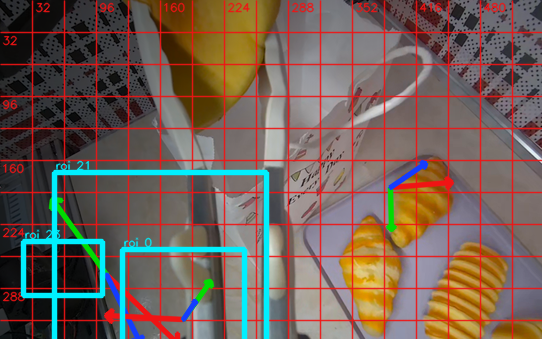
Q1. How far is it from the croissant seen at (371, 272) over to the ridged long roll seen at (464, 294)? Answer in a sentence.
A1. The real-world distance between the croissant seen at (371, 272) and the ridged long roll seen at (464, 294) is approximately 12.0 cm.

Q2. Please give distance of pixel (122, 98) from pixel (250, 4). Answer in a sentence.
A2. The estimated distance from pixel (250, 4) to pixel (122, 98) is 57.2 cm.

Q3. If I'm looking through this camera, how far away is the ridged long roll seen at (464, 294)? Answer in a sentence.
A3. From the viewpoint of this photo, the ridged long roll seen at (464, 294) is 40.1 cm away.

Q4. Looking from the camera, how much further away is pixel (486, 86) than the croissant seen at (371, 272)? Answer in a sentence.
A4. Subtracting the depth of the croissant seen at (371, 272) from that of pixel (486, 86) gives 19.3 cm.

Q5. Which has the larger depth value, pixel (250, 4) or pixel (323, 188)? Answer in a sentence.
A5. Of pixel (250, 4) and pixel (323, 188), the more distant from the viewpoint is pixel (323, 188).

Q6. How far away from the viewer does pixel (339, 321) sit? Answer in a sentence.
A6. Relative to the camera, pixel (339, 321) sits at a depth of 42.0 cm.

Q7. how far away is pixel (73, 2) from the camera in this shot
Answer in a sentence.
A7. The z-distance from the camera to pixel (73, 2) is 18.5 cm.

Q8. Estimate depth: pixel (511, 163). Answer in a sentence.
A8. In camera coordinates, pixel (511, 163) has a depth of 52.2 cm.

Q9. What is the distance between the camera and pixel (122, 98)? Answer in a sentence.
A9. The estimated depth of pixel (122, 98) from the camera is 59.0 cm.

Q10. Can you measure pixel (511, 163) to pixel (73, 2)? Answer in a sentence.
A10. As the crow flies, pixel (511, 163) to pixel (73, 2) is 62.8 cm.

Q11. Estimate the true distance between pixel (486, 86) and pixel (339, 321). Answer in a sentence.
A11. As the crow flies, pixel (486, 86) to pixel (339, 321) is 49.4 cm.

